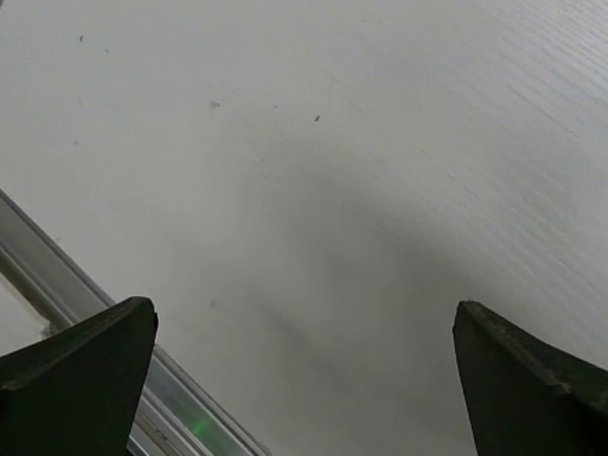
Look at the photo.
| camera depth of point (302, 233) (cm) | 27 |
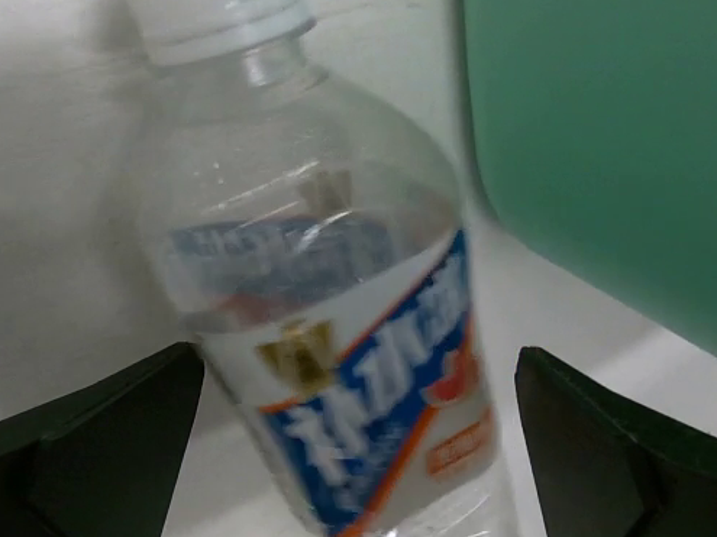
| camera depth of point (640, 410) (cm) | 10 |
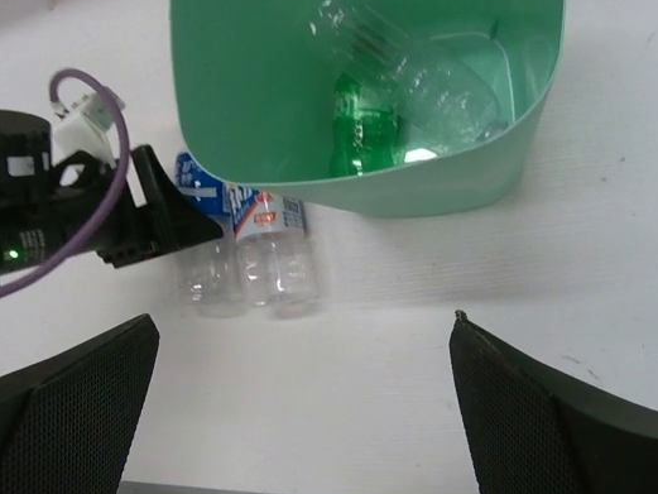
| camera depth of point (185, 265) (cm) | 58 |
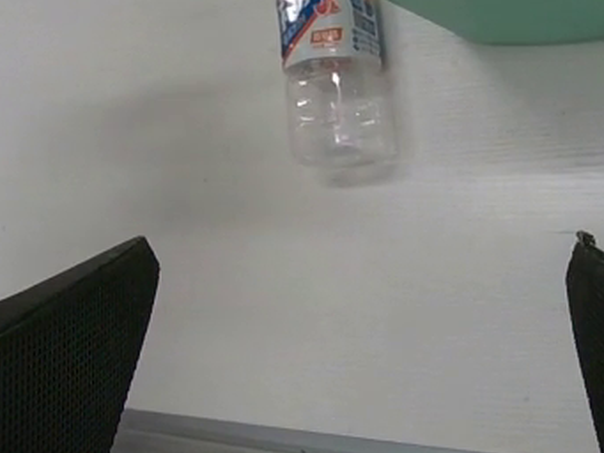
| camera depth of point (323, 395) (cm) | 55 |
